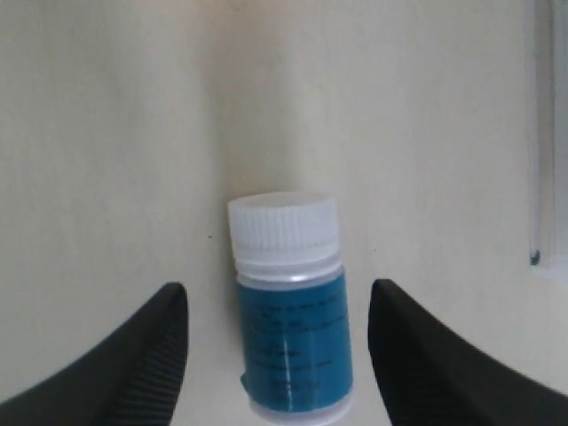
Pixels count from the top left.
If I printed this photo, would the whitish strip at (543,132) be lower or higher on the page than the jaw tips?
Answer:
higher
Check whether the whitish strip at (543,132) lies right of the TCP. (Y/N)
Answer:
Y
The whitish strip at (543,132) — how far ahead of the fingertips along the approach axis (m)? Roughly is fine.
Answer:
0.14 metres
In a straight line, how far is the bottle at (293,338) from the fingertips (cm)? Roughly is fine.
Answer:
2 centimetres
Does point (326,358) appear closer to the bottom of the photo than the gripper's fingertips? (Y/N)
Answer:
Y
